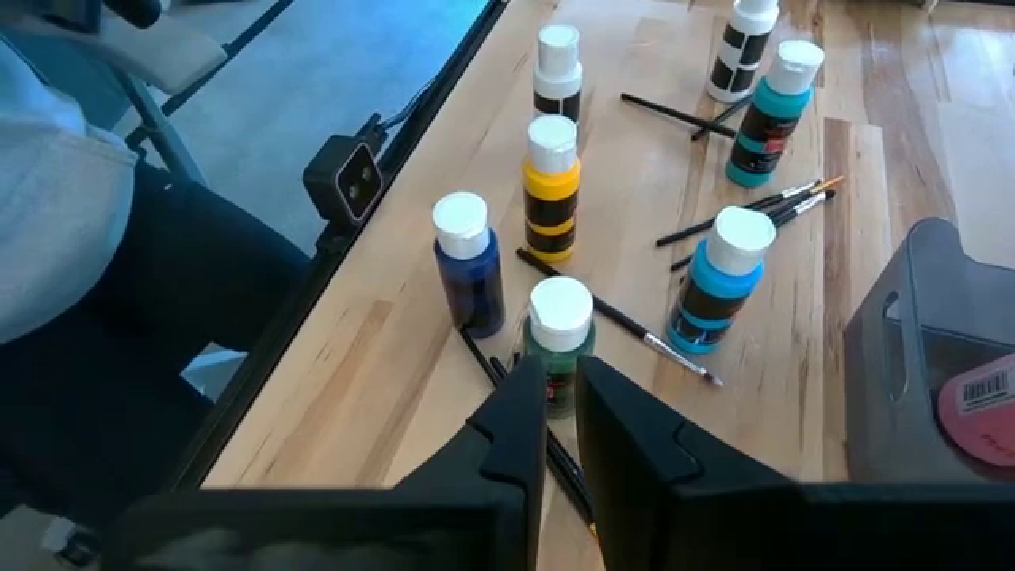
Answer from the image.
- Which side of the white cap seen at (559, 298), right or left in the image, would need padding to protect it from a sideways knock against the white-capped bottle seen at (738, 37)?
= right
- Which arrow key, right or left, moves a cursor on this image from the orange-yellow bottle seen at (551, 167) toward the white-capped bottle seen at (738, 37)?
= right
